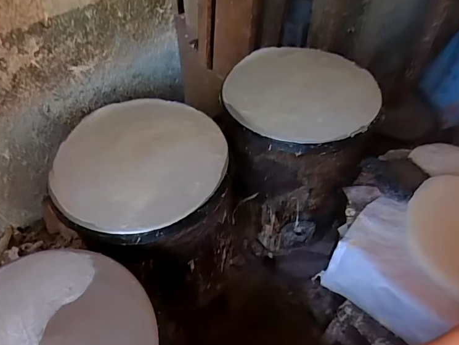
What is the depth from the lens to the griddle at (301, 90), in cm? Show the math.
Edge pixels: (221, 87), (381, 107)
Physical span across the view ≈ 37.4 cm
Span in pixels = sqrt((381 - 221)^2 + (107 - 87)^2) = 161 px
Focal length ≈ 360 px
Distance from the camera = focal length * physical span / span in pixels = 360 * 37.4 / 161 = 83.6 cm
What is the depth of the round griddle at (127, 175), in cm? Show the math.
Edge pixels: (49, 171), (226, 171)
Physical span across the view ≈ 36.5 cm
Span in pixels = 226 - 49 = 177 px
Distance from the camera = focal length * physical span / span in pixels = 360 * 36.5 / 177 = 74.2 cm
